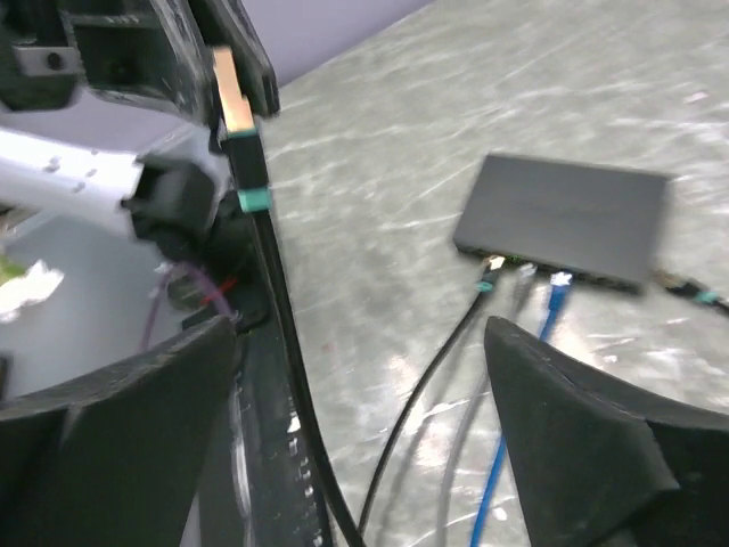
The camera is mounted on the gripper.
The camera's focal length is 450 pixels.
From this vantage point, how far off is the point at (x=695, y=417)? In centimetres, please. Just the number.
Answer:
7
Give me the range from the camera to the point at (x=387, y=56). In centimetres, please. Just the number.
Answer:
59
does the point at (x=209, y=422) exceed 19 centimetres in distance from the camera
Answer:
No
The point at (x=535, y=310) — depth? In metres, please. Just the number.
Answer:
0.38
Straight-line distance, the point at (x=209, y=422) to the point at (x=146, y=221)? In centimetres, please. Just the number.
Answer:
33
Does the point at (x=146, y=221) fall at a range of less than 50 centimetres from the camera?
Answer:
Yes
